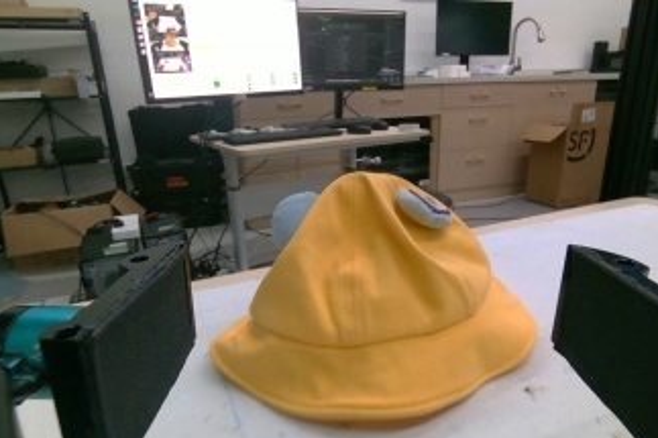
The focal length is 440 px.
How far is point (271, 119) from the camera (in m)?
2.524
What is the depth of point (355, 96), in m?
2.639
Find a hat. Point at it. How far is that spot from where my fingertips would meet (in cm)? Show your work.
Where the fingertips would meet: at (367, 273), depth ≈ 11.4 cm
Hat: at (377, 294), depth ≈ 26.6 cm
Forward = object depth - fingertip depth = 26.6 - 11.4 = 15.2 cm
Right of the fingertips ≈ 1.9 cm
Down from the fingertips ≈ 2.3 cm
Straight-line distance = sqrt(forward^2 + right^2 + down^2) = sqrt(15.2^2 + 1.9^2 + 2.3^2) = 15.5 cm
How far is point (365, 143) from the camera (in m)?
1.631
